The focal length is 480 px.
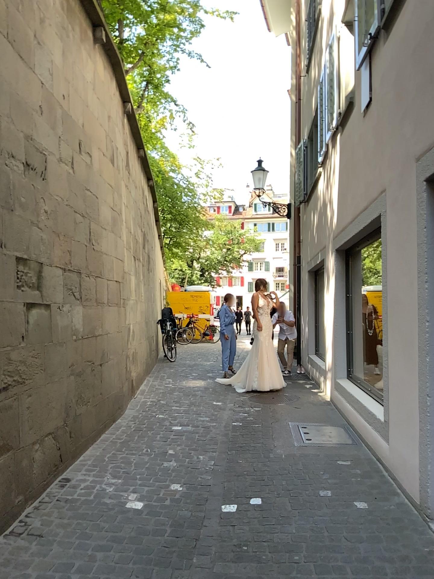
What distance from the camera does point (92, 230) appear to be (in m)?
4.92

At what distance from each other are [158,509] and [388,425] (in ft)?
5.80

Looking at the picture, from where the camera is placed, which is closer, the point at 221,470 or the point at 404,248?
the point at 404,248

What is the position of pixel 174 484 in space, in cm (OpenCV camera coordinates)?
(-33, 146, 360)

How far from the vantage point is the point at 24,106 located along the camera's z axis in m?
3.39

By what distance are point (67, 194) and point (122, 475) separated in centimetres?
239

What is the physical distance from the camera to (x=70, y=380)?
405 centimetres

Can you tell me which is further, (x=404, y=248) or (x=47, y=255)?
(x=47, y=255)

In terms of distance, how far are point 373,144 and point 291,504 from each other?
9.64ft

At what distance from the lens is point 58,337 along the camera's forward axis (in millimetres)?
3840

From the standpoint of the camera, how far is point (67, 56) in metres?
4.47

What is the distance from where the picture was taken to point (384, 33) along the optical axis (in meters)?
3.70

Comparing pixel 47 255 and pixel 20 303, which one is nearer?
pixel 20 303

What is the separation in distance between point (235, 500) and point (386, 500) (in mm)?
1010

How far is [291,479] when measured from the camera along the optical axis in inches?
143

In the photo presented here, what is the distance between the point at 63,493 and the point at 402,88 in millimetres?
3646

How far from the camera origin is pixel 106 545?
270 centimetres

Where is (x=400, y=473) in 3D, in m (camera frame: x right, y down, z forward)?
(1.26, 1.28, 3.33)

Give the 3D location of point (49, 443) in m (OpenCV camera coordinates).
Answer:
(-1.24, 1.15, 3.55)

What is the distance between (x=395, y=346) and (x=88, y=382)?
2765mm

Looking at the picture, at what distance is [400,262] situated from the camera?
327cm
